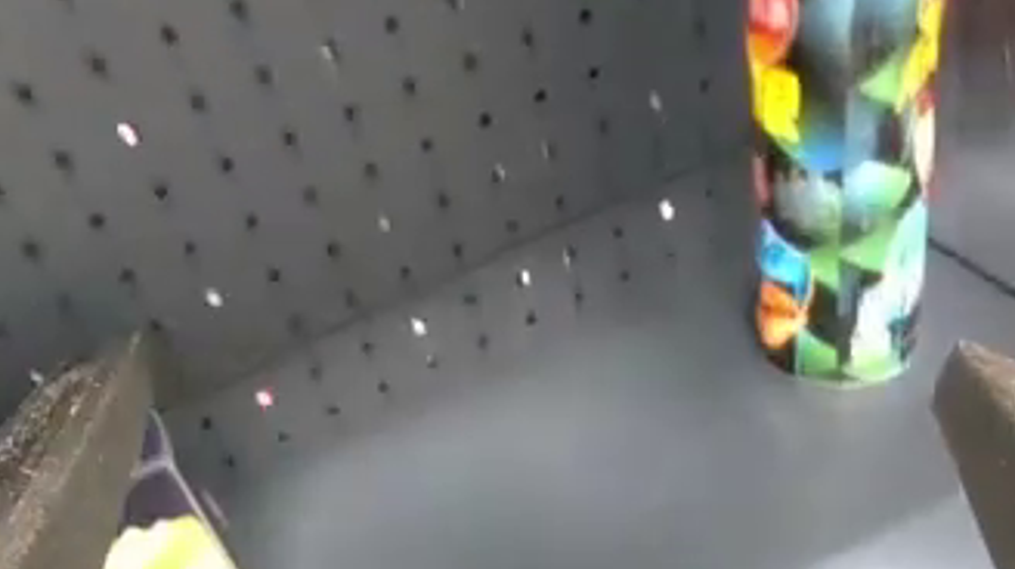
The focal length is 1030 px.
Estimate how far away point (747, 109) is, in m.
0.44
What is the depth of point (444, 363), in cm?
44.7
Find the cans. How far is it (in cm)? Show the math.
Position in the image: (846, 125)
Opposite edges: (756, 122), (936, 122)
Apparent span = 936 − 756 = 180 px
Physical span ≈ 5.9 cm
Distance = focal length × physical span ÷ apparent span = 1030 × 5.9 ÷ 180 = 33.8 cm
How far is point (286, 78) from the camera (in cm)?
35.2
